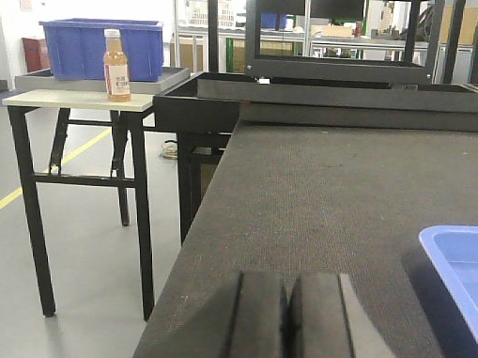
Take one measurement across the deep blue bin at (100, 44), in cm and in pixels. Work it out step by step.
True size ≈ 16.4 cm
Edges: (100, 79), (101, 20)
Size in the image = √((101 − 100)² + (79 − 20)²) = 59 px
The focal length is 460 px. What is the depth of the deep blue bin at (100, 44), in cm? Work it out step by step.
Distance = focal length × true size ÷ size in the image = 460 × 16.4 ÷ 59 = 127.9 cm
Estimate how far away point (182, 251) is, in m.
0.457
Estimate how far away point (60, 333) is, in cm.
131.2
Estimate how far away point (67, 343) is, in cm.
127.3
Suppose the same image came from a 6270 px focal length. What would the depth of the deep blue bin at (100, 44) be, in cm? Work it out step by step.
Distance = focal length × true size ÷ size in the image = 6270 × 16.4 ÷ 59 = 1742.8 cm
